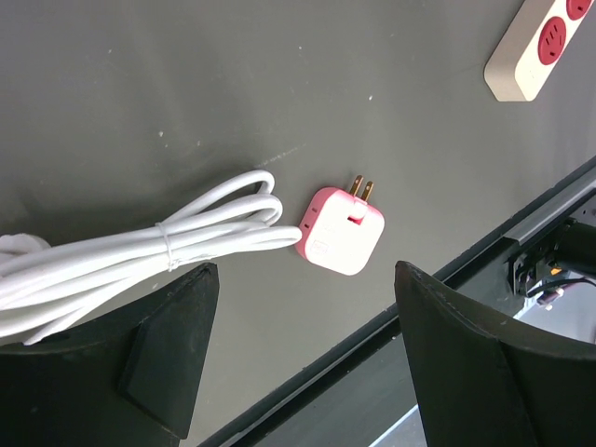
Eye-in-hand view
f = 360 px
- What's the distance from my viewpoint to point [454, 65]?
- 0.296 meters
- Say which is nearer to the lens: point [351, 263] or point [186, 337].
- point [186, 337]
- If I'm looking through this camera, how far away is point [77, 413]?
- 0.062 meters
